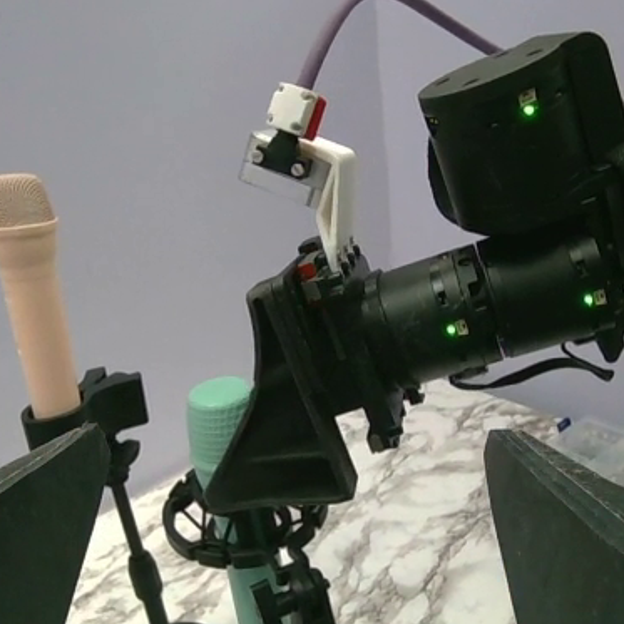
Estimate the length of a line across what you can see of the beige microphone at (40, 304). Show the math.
Physical size ≈ 16.1 cm
Edge pixels: (1, 176), (73, 408)
Apparent size = √((73 − 1)² + (408 − 176)²) = 243 px
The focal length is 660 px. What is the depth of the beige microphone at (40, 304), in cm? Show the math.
Distance = focal length × physical size / apparent size = 660 × 16.1 / 243 = 43.7 cm
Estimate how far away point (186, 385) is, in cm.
92.7
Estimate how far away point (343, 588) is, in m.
0.713
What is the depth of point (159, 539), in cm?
81.7
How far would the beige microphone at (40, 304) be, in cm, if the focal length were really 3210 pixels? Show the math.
Distance = focal length × physical size / apparent size = 3210 × 16.1 / 243 = 212.7 cm
